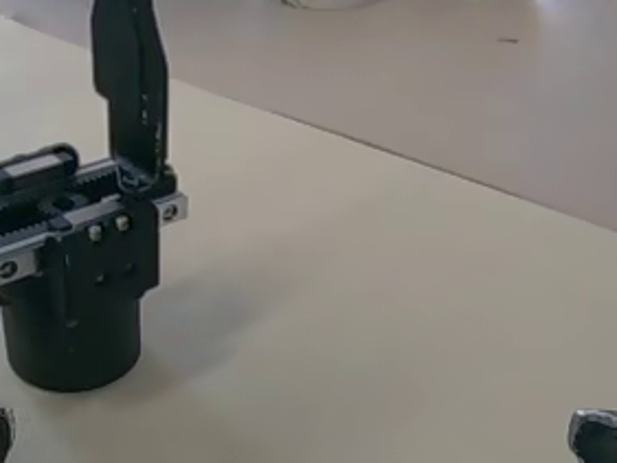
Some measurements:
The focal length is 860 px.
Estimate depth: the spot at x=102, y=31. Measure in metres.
0.261 metres.
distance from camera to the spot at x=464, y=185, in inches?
16.5 inches.
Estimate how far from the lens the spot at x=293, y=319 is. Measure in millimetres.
318 millimetres.
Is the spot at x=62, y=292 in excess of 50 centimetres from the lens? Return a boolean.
False
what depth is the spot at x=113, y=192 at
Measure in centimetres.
27.5 centimetres.
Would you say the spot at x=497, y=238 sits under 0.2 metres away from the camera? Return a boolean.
False
